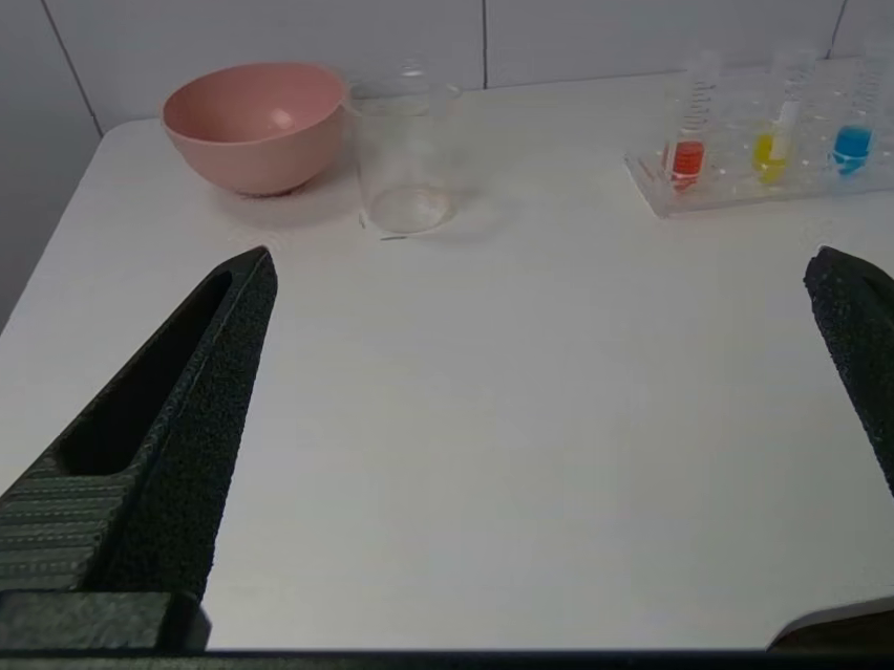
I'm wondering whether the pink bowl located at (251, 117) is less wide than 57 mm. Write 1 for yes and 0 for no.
0

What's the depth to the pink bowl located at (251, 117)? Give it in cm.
60.8

